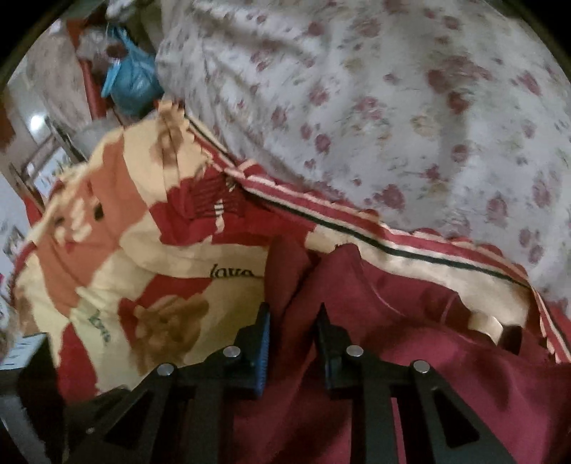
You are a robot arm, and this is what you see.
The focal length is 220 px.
depth at the spot at pixel (133, 151) (m) = 0.277
the spot at pixel (466, 269) to the spot at pixel (112, 327) dist (m) = 0.415
farther target (the spot at pixel (466, 269), the spot at pixel (314, 130)) = spot at pixel (314, 130)
the spot at pixel (113, 188) depth estimate (m) = 0.241
